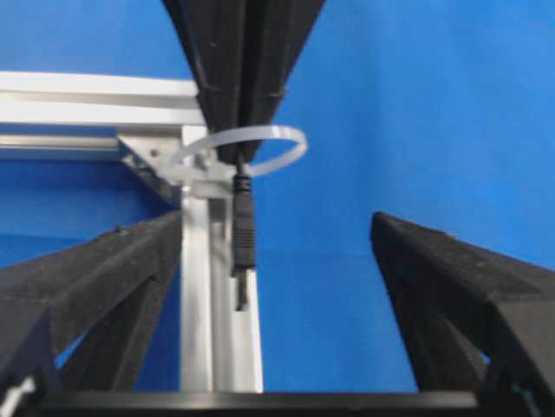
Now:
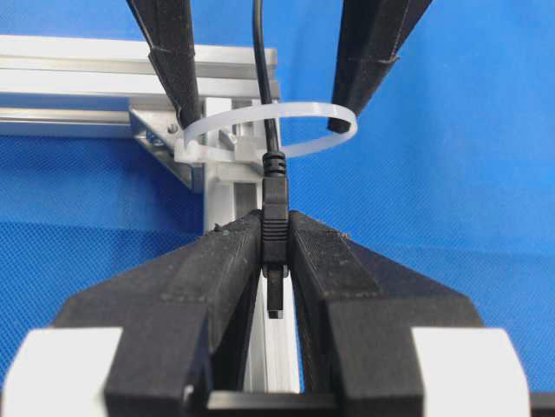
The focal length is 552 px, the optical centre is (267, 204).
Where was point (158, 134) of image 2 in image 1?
[142, 157]
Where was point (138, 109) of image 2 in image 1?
[125, 136]
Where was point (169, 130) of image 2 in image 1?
[152, 154]
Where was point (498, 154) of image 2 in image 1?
[444, 175]
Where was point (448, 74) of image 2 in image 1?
[402, 104]
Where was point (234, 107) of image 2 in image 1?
[209, 133]
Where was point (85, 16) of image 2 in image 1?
[77, 53]
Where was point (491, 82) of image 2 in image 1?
[439, 112]
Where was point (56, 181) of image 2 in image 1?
[51, 198]
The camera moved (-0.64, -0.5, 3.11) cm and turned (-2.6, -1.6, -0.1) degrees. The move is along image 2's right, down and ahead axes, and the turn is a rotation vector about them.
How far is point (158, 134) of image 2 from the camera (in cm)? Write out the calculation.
Same point in image 1: (142, 157)
Lens distortion: small
Corrected for the turn = (142, 157) rotated by (2.6, 1.6, 0.1) degrees = (158, 132)
Shift in y = 132 - 134 = -2 px, too small to triangulate
Depth by eye ~ 21.5 cm
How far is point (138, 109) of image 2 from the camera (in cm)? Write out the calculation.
Same point in image 1: (125, 136)
Lens distortion: small
Corrected for the turn = (125, 136) rotated by (2.6, 1.6, 0.1) degrees = (141, 111)
Shift in x = 141 - 138 = 3 px, too small to triangulate
Depth by eye ~ 21.9 cm
